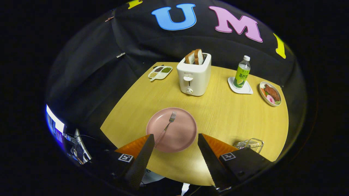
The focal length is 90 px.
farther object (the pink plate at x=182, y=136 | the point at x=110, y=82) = the point at x=110, y=82
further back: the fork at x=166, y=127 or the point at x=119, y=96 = the point at x=119, y=96
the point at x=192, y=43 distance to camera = 52 cm
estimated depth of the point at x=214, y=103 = 39 cm
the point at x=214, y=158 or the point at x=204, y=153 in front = the point at x=214, y=158
